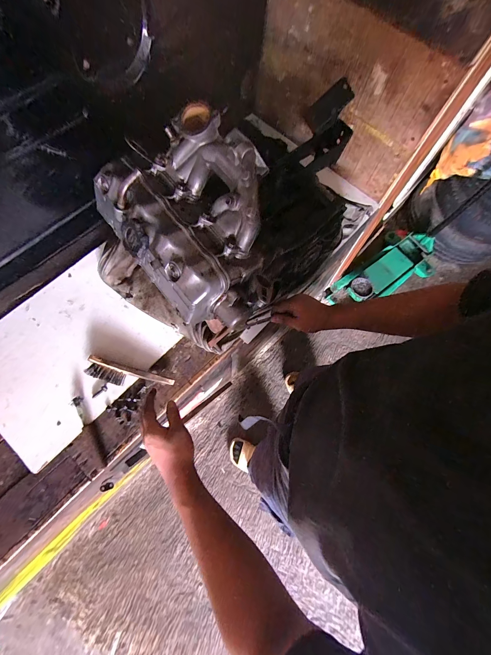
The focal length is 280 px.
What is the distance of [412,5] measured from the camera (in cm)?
54.1

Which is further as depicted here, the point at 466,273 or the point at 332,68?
the point at 466,273

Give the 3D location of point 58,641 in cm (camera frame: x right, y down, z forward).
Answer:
(-69.1, 116.0, 101.9)

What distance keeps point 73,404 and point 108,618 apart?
3.204 feet

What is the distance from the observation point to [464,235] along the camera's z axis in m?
1.387

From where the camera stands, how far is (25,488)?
593 mm

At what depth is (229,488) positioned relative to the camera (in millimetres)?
1190

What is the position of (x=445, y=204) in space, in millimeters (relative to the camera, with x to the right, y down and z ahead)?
(1029, -630, 1418)

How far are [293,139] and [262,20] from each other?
290mm

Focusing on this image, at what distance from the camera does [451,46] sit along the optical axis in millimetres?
583

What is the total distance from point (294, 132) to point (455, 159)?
823 millimetres

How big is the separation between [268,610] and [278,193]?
65.7 centimetres

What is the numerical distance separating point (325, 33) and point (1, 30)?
0.654 metres

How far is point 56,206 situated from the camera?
26.46 inches

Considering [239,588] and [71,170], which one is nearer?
[239,588]

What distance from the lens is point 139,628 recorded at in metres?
1.020

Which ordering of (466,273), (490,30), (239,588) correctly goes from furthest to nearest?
(466,273)
(490,30)
(239,588)

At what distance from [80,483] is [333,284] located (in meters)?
1.308

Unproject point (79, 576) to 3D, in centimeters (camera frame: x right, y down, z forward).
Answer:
(-63.0, 94.4, 104.6)

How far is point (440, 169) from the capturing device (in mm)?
1282

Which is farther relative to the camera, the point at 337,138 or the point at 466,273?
the point at 466,273

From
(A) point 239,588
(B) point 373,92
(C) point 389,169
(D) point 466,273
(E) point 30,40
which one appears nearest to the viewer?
(A) point 239,588

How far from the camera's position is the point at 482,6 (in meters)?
0.501
